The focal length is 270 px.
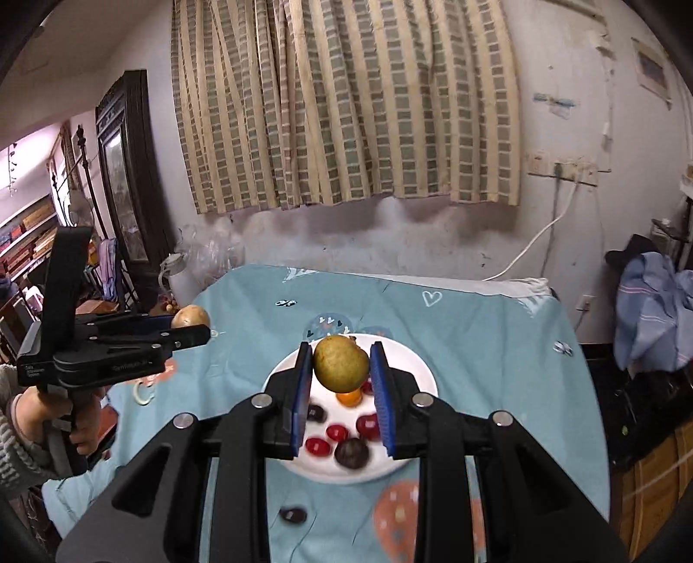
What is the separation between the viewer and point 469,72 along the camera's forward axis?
1.771 feet

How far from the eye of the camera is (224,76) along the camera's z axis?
0.824 m

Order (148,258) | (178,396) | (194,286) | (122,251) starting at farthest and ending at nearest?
(122,251)
(148,258)
(194,286)
(178,396)

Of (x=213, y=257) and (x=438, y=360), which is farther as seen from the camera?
(x=213, y=257)

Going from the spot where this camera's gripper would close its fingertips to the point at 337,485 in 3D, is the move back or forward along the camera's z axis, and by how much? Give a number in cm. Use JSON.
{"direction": "forward", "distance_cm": 13.1}

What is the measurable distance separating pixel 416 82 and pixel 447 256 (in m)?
0.689

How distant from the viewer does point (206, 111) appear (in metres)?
0.881

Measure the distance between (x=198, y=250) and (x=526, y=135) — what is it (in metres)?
1.486

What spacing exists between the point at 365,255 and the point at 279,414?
1.116 meters

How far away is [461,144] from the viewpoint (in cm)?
65.8

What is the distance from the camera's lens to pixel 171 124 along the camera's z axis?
1.047 metres

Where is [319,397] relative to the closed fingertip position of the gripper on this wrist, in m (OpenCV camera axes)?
(-0.038, 0.139, 0.251)

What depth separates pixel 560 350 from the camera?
33.9 cm

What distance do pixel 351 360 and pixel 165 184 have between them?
1719mm

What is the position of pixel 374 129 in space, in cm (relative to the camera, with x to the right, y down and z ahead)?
(11.1, -55.6, 84.5)

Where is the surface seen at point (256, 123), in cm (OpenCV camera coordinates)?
(-33.0, -60.3, 84.0)

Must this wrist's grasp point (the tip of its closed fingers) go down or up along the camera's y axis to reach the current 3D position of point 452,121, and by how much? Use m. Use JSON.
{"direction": "up", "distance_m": 0.517}

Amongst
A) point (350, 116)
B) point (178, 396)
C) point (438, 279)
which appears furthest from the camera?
point (350, 116)

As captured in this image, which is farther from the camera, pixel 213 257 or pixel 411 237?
pixel 213 257

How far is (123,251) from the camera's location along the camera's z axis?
4.686 feet

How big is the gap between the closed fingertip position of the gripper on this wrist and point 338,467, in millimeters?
247

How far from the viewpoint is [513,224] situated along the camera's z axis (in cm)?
86.5

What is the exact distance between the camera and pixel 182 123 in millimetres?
961

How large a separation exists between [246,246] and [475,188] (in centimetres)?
111.6

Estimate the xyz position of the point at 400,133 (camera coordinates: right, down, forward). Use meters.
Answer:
(0.186, -0.484, 0.750)

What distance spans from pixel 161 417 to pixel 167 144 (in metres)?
1.467
